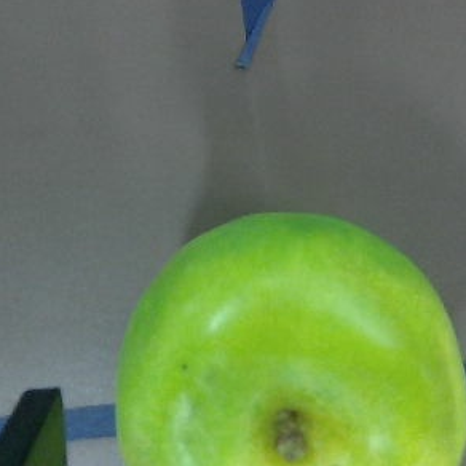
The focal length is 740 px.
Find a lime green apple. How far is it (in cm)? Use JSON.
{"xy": [292, 382], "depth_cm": 15.5}
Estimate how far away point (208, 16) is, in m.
0.21
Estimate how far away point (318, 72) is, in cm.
21.2
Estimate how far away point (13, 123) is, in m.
0.22
